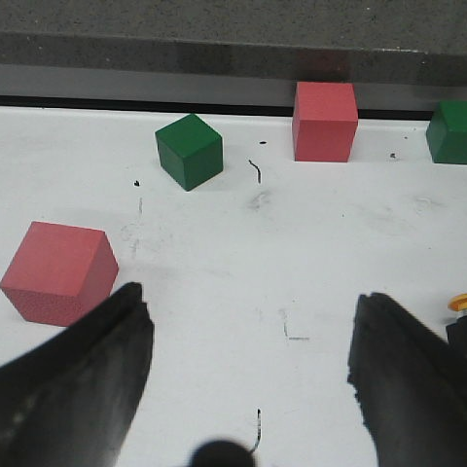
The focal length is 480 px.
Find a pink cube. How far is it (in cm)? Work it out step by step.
Pixel: (62, 269)
Endpoints: (8, 267), (112, 283)
Size in the image = √((112 - 8)² + (283 - 267)²) = 105 px
Actual size ≈ 8.0 cm
Depth = focal length × actual size / size in the image = 480 × 8.0 / 105 = 36.6 cm
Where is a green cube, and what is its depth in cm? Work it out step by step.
Pixel: (188, 143)
Endpoints: (175, 121), (206, 180)
Size in the image = √((206 - 175)² + (180 - 121)²) = 67 px
Actual size ≈ 6.5 cm
Depth = focal length × actual size / size in the image = 480 × 6.5 / 67 = 46.6 cm
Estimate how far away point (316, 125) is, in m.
0.474
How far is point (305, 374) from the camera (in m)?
0.374
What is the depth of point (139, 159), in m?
0.507
